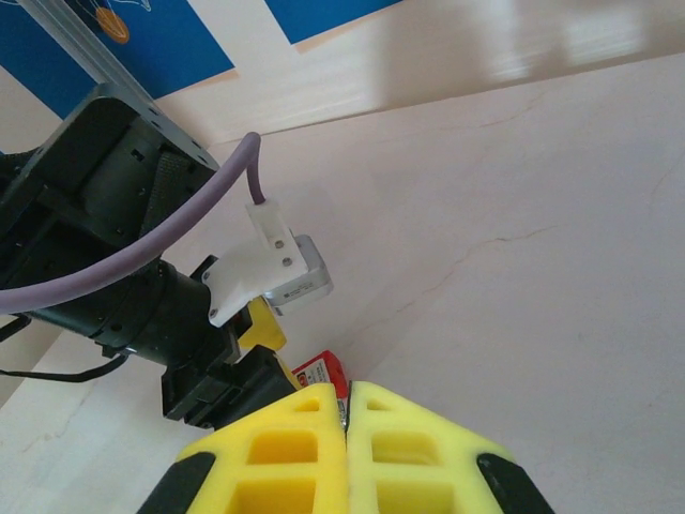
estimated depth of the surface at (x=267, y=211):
267 mm.
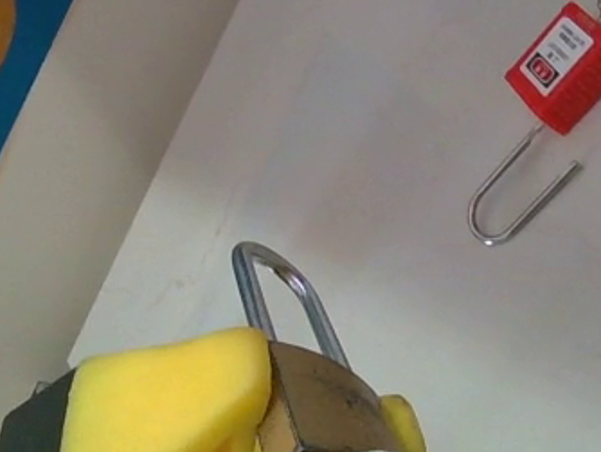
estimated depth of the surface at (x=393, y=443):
114 mm.
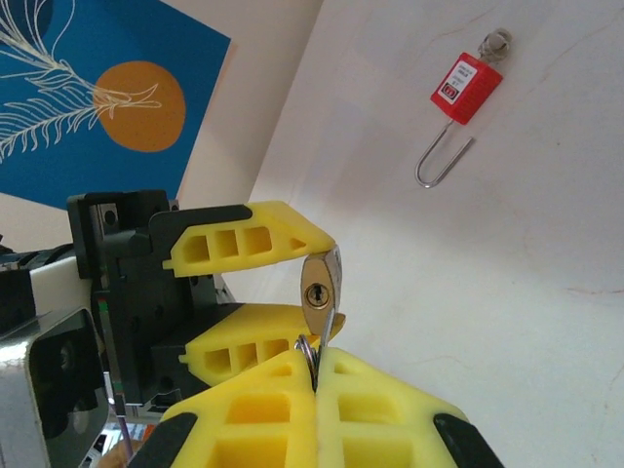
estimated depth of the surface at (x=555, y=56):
261 mm.
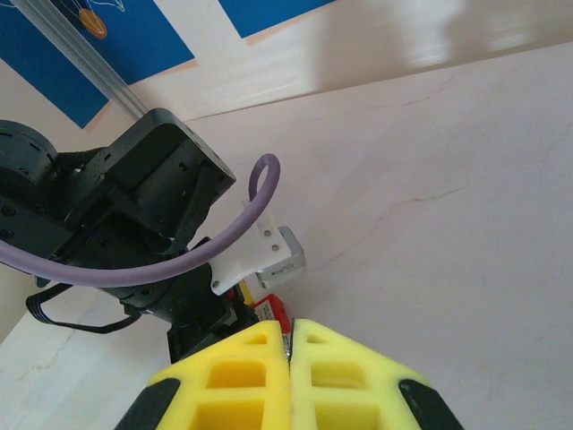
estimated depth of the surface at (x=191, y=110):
800 mm.
